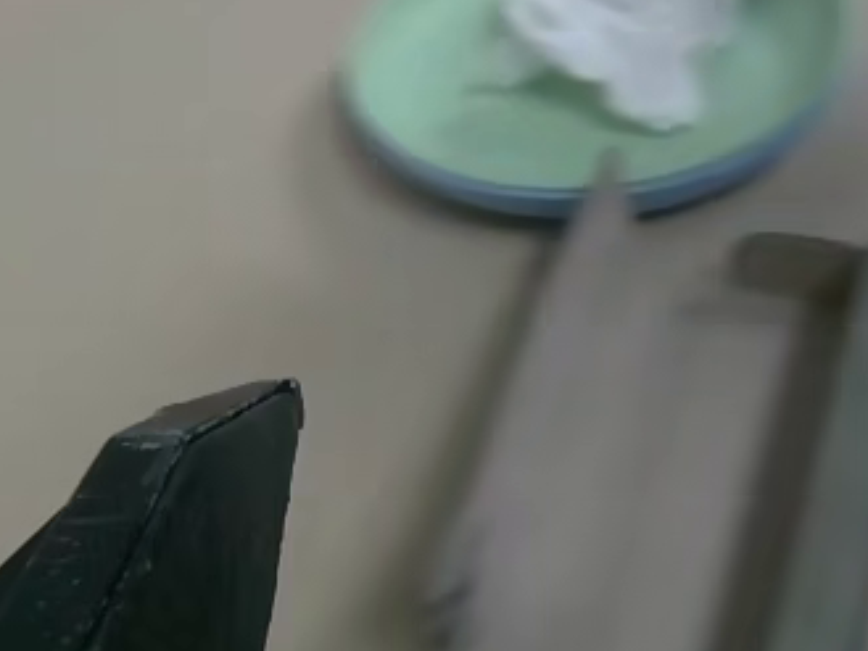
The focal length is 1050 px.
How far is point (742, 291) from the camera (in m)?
0.326
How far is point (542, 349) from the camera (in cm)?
29.9
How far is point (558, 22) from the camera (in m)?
0.425
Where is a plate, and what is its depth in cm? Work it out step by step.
Position in the image: (513, 151)
Edge pixels: (348, 72), (845, 43)
Apparent size = √((845 − 348)² + (72 − 43)²) = 498 px
Physical size ≈ 18.6 cm
Distance = focal length × physical size / apparent size = 1050 × 18.6 / 498 = 39.2 cm
